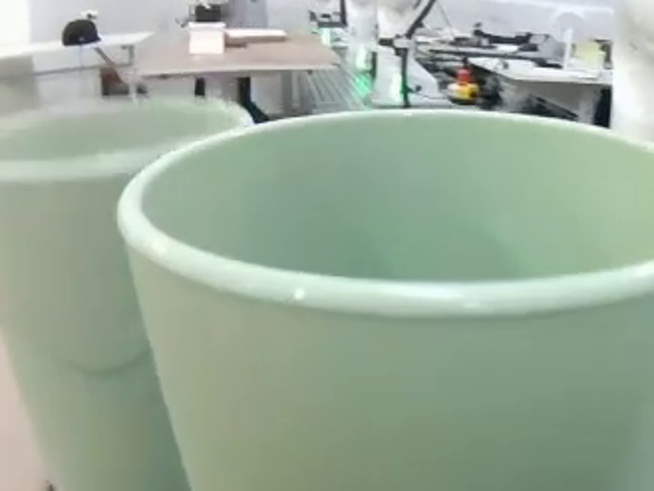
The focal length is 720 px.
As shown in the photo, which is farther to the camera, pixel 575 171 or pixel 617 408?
pixel 575 171

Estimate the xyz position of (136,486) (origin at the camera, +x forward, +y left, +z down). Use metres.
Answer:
(0.199, 0.058, 0.069)

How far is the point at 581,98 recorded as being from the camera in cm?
222.1

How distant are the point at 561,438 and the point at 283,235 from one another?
6.3 centimetres

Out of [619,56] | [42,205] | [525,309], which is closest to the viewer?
[525,309]

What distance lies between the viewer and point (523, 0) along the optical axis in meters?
2.147

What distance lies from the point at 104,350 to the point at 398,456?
0.131 metres

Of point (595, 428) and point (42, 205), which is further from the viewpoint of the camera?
point (42, 205)

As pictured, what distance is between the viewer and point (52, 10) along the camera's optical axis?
361.9cm

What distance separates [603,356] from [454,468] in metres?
0.017

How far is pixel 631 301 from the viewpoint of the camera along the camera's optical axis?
0.057 m

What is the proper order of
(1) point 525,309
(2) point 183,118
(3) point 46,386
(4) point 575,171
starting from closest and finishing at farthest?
(1) point 525,309, (4) point 575,171, (3) point 46,386, (2) point 183,118

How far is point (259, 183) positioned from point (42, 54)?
10.897 feet

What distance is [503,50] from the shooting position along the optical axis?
8.106ft

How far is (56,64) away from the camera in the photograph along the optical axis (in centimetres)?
331.4

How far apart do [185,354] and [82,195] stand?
103mm

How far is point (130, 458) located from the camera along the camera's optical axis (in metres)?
0.194

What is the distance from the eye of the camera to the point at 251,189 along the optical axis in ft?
0.361

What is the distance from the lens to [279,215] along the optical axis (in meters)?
0.114

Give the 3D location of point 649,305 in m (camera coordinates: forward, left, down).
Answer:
(0.058, -0.028, 0.005)

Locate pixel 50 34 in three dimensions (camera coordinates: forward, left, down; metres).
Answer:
(3.585, 1.502, -1.138)

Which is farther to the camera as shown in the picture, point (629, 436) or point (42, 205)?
point (42, 205)

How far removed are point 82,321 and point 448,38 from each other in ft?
9.256
